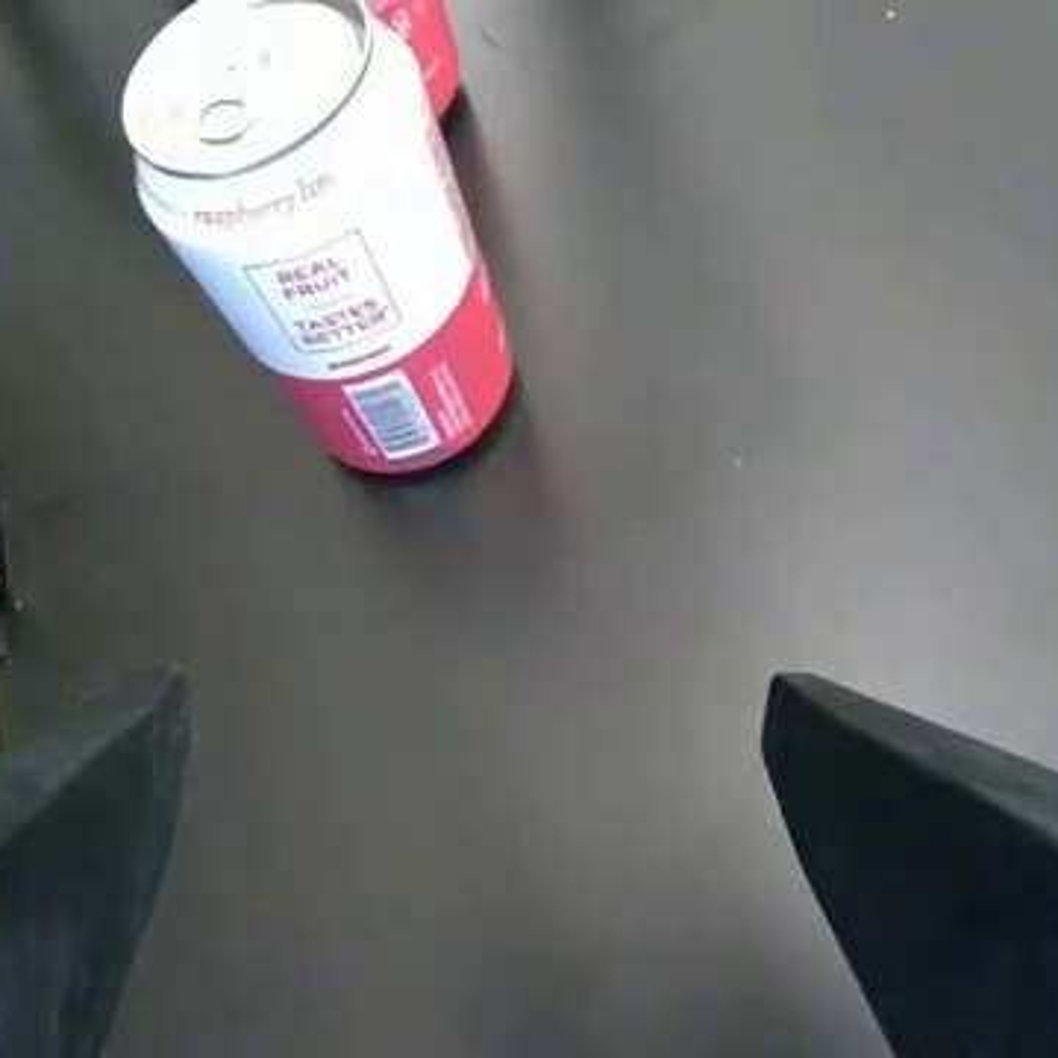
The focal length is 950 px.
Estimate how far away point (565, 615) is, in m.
0.253
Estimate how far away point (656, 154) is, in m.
0.306
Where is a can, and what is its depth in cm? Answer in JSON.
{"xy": [301, 192], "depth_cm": 18.7}
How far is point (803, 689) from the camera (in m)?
0.099
